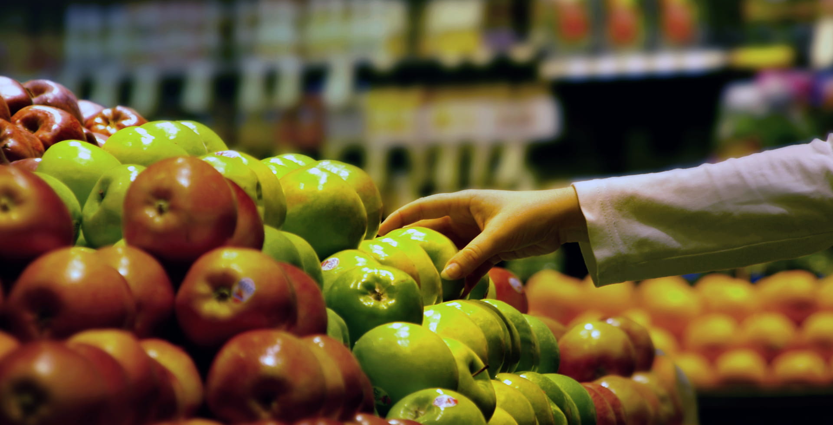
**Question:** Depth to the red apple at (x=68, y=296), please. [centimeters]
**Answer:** 74.5

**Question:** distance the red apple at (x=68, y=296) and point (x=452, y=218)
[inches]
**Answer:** 18.9

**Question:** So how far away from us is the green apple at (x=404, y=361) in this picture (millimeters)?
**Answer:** 895

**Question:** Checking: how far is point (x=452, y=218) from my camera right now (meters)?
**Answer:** 1.163

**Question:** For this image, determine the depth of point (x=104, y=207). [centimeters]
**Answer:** 87.1

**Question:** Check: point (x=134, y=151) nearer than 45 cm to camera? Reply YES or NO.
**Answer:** NO.

